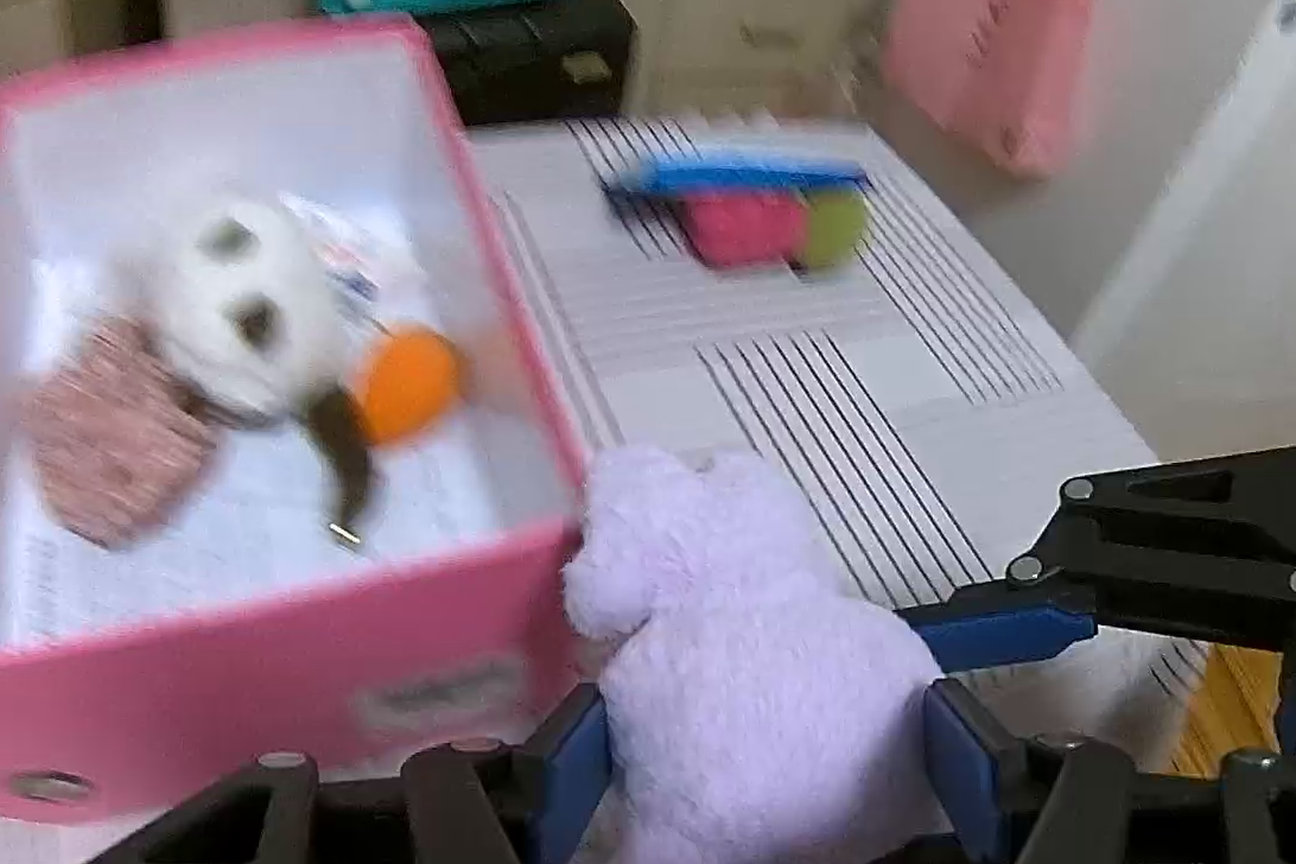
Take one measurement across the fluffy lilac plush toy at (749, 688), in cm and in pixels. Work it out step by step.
True span ≈ 5.9 cm
Opposite edges: (605, 701), (939, 672)
Apparent span = √((939 − 605)² + (701 − 672)²) = 335 px
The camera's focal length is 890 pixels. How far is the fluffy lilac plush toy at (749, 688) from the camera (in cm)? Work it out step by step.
Depth = focal length × true span ÷ apparent span = 890 × 5.9 ÷ 335 = 15.7 cm
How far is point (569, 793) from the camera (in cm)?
12.2
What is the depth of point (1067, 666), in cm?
35.5
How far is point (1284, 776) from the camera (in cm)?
8.9
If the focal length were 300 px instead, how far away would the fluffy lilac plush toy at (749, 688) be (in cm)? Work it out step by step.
Depth = focal length × true span ÷ apparent span = 300 × 5.9 ÷ 335 = 5.3 cm
